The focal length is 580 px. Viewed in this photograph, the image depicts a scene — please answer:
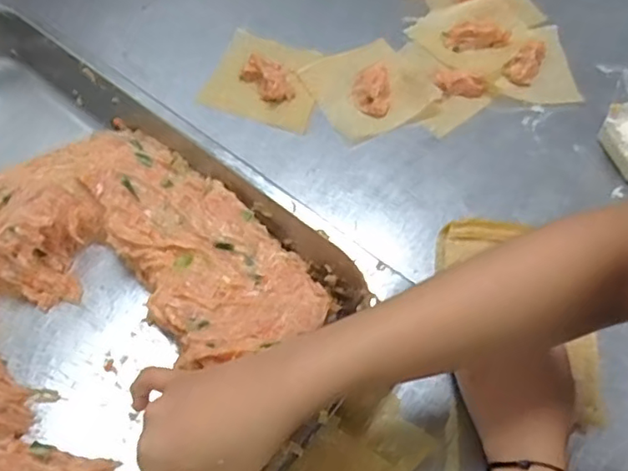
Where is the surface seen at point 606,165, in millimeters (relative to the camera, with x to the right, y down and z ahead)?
(288, -68, 565)

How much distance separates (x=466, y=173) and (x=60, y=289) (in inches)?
14.77

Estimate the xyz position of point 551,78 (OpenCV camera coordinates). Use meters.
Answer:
(0.257, -0.170, 0.623)

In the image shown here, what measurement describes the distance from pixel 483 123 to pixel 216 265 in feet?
1.04

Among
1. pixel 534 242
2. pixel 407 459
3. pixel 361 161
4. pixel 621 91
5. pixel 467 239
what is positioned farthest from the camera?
pixel 621 91

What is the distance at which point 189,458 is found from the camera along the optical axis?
0.989 ft

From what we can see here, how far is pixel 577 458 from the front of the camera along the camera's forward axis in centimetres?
42.1

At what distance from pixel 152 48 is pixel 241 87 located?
0.12m

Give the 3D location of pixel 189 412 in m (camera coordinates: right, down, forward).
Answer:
(-0.065, 0.093, 0.300)

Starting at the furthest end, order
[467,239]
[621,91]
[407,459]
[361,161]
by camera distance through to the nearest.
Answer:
1. [621,91]
2. [361,161]
3. [467,239]
4. [407,459]

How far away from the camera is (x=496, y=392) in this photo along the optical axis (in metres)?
0.38

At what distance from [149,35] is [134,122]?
0.581 feet

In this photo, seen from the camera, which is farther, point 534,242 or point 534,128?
point 534,128

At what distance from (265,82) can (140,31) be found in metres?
0.17

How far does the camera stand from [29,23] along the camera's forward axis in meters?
0.54

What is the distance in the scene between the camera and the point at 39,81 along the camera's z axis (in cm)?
56.6

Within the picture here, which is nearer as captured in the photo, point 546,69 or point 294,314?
point 294,314

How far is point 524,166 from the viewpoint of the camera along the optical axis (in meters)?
0.56

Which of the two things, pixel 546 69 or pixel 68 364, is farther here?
pixel 546 69

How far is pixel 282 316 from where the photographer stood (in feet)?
1.38

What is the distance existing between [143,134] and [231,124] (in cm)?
9.5

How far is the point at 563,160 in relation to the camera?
0.57m

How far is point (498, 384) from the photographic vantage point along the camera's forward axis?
15.07 inches
